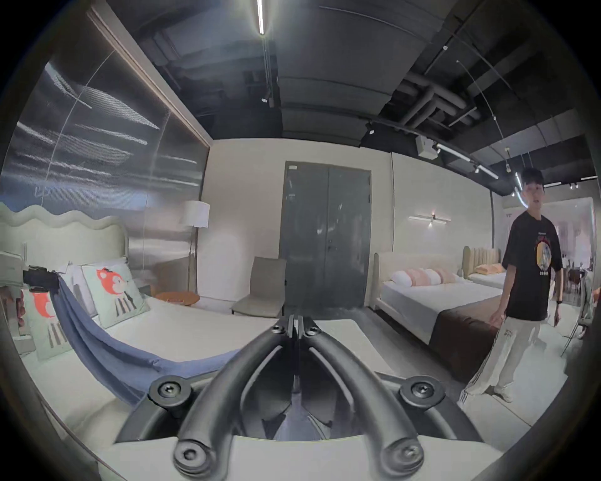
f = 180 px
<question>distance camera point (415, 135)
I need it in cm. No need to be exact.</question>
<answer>280cm</answer>
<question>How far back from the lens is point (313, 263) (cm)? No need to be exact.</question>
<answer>274cm</answer>
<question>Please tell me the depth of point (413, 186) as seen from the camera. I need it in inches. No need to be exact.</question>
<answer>110in</answer>
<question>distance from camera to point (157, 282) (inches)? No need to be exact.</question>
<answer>63in</answer>
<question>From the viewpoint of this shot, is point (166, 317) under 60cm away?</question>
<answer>no</answer>
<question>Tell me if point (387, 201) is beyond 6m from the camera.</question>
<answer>no</answer>
